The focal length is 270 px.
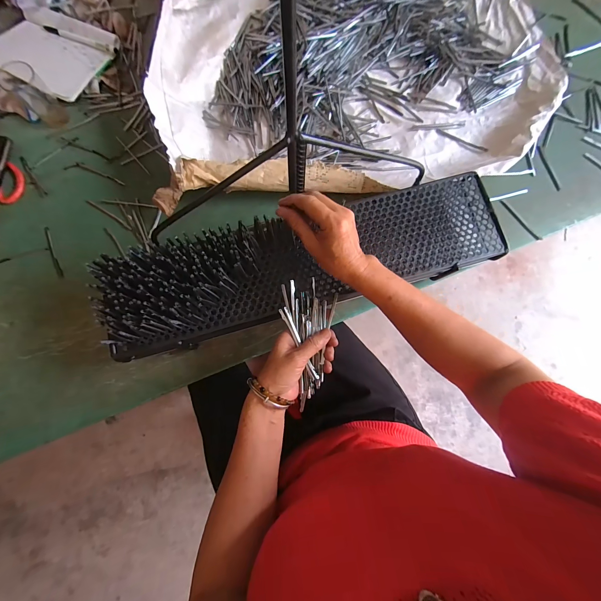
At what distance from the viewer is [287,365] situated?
0.33 m

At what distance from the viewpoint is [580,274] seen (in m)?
1.17

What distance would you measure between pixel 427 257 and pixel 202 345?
0.39 m

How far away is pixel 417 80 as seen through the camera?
55.6cm

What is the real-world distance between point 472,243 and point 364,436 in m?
0.34

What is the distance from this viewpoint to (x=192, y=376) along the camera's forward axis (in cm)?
45.5

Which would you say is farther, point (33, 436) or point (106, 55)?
point (106, 55)

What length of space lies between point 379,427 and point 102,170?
2.231 feet

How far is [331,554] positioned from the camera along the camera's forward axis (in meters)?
0.23

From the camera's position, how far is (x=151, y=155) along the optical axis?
513 millimetres

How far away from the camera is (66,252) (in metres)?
0.48

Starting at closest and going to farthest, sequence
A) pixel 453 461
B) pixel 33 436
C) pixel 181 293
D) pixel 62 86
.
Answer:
pixel 453 461
pixel 181 293
pixel 33 436
pixel 62 86

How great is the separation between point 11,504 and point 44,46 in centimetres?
144.8

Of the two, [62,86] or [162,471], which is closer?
[62,86]

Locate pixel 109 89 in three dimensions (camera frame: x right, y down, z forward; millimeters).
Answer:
(-382, -422, 532)

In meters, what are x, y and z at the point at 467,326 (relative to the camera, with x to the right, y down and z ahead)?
(0.201, 0.031, 0.321)

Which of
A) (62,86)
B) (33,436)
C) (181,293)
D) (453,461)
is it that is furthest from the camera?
(62,86)

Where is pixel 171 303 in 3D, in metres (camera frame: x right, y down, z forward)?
(-0.166, 0.004, 0.342)

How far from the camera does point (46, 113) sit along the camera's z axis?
1.676ft

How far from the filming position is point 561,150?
545 mm

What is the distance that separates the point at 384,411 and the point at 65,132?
2.604 ft

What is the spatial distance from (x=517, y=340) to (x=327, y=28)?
1.27 meters

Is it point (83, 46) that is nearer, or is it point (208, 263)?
point (208, 263)
